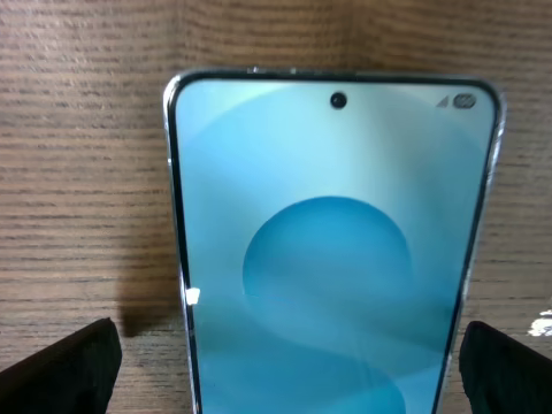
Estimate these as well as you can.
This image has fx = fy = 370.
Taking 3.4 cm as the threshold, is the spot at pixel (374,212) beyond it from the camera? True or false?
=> True
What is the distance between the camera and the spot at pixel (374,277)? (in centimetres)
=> 9.1 cm
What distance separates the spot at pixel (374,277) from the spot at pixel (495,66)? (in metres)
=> 0.056 m
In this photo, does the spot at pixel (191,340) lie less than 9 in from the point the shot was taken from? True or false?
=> True
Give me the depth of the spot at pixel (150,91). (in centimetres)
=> 8.3 cm
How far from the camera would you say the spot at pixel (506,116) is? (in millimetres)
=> 85 mm
